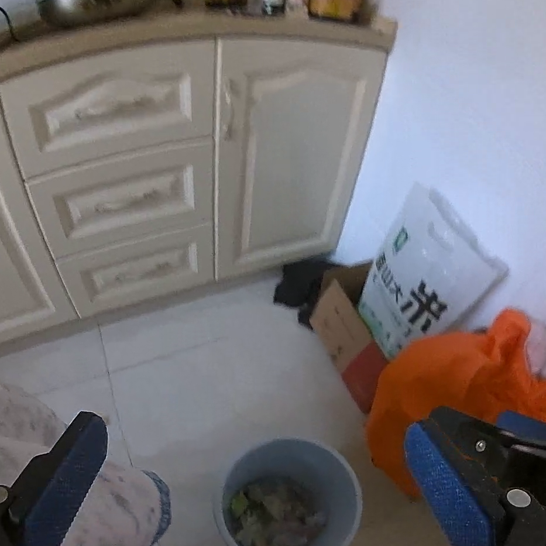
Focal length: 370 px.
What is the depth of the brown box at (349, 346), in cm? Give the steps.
Real size ~ 37.6 cm
Edge pixels: (336, 267), (359, 406)
Size in the image = sqrt((359 - 336)**2 + (406 - 267)**2) = 141 px
Distance from the camera = focal length * real size / size in the image = 370 * 37.6 / 141 = 98.7 cm
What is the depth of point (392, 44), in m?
0.65
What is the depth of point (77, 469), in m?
0.09
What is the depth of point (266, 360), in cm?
102.8
